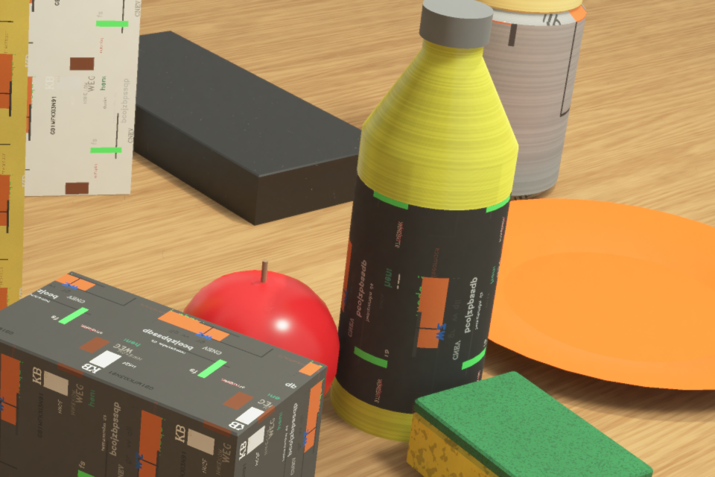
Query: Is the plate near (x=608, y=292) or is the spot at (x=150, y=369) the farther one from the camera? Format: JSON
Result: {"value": "plate near (x=608, y=292)"}
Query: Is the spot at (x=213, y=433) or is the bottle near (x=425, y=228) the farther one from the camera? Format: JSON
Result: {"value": "bottle near (x=425, y=228)"}
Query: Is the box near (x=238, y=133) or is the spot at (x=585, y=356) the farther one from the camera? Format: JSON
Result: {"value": "box near (x=238, y=133)"}
